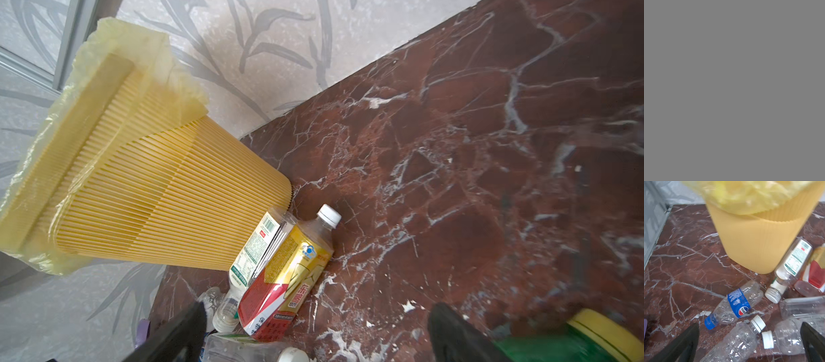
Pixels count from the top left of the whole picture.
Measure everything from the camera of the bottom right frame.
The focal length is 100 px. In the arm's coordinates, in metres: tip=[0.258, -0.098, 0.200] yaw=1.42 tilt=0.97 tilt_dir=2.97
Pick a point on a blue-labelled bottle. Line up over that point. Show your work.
Blue-labelled bottle: at (738, 303)
Where the gripper would land: (746, 330)
Offset right in the image ~ -0.020 m
Offset up in the image ~ 0.054 m
Image right, in the arm's axes = (cos(yaw), sin(yaw)) = (cos(1.42), sin(1.42)) = (0.150, 0.989)
Image up, in the arm's axes = (-sin(yaw), cos(yaw)) = (-0.989, 0.150)
Move = offset right * image right + offset up * image up = -0.020 * (0.150, 0.989) + 0.054 * (-0.989, 0.150) = (-0.056, -0.012) m
New position = tip + move = (0.258, -0.098) + (-0.056, -0.012) = (0.202, -0.110) m
Length of the move = sqrt((-0.056)**2 + (-0.012)**2) = 0.057 m
Lined up to begin with (within 0.02 m)? 0.057 >= 0.02, so no
